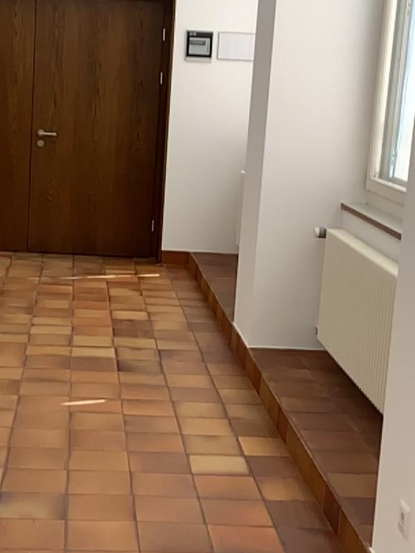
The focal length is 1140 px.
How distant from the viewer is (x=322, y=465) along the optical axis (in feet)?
15.1

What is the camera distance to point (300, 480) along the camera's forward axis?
4.47m

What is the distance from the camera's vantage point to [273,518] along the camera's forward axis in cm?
412

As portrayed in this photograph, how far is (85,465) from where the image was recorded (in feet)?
14.8
